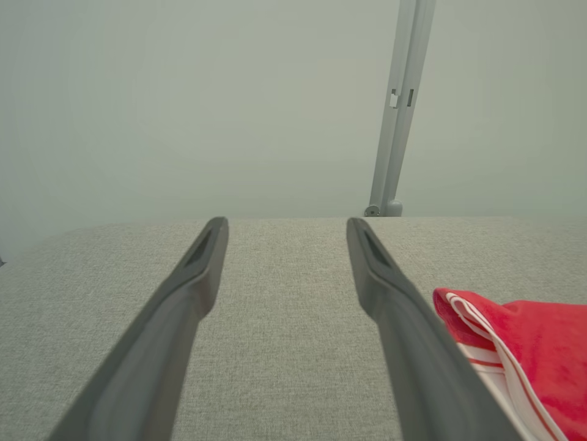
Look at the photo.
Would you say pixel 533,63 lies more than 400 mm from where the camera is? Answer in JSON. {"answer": true}
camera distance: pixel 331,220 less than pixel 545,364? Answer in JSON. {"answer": false}
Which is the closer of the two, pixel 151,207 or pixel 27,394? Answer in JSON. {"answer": "pixel 27,394"}
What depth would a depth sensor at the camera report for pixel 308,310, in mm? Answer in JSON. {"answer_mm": 257}
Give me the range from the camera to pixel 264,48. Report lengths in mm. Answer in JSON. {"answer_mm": 551}
